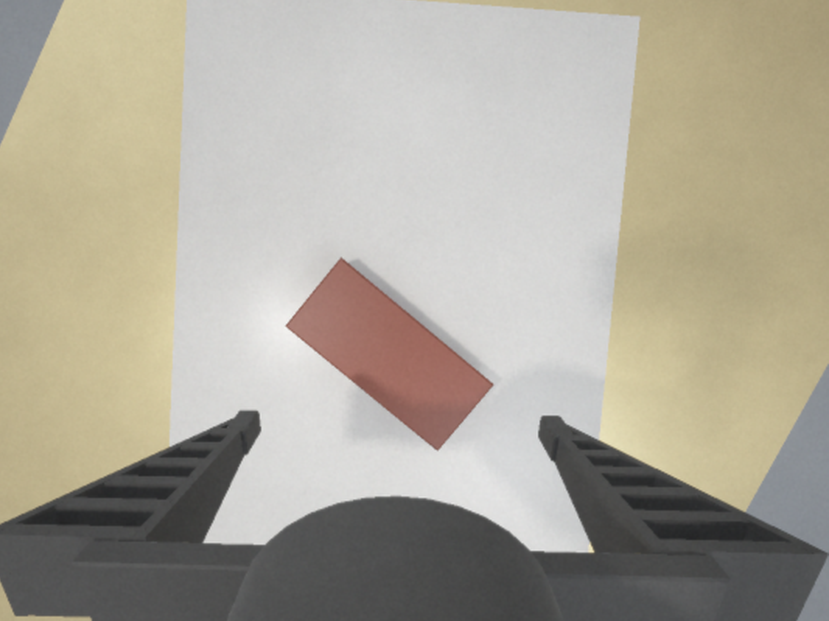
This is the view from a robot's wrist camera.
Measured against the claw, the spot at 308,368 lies left.
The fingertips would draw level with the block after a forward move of 9.6 cm.
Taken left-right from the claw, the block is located 0.6 cm to the left.
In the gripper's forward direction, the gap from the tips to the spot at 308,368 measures 11.7 cm.
